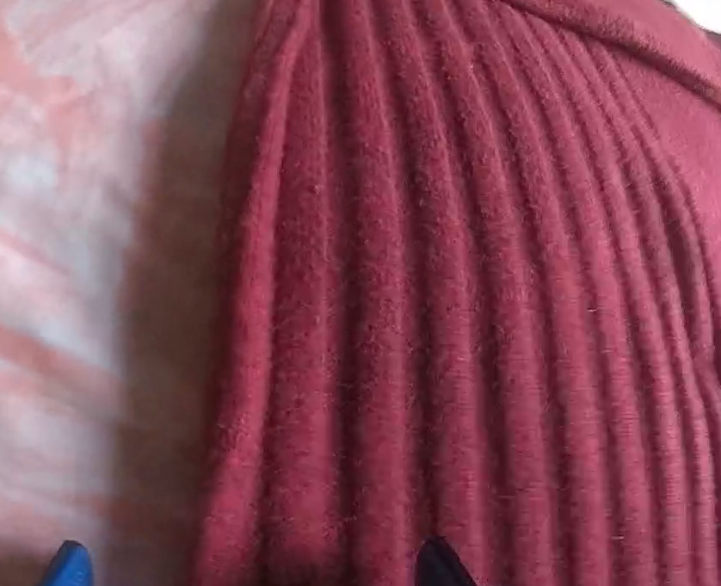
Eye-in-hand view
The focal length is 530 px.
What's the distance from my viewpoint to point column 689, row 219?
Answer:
approximately 0.236 metres
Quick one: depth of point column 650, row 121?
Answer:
approximately 0.272 metres
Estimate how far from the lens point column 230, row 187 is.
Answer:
approximately 0.153 metres
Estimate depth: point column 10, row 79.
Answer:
approximately 0.168 metres
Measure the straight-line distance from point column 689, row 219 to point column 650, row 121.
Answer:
approximately 0.072 metres
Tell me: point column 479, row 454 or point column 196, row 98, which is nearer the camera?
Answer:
point column 479, row 454
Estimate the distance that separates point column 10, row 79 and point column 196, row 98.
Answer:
approximately 0.079 metres
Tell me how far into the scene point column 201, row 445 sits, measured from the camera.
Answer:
approximately 0.127 metres
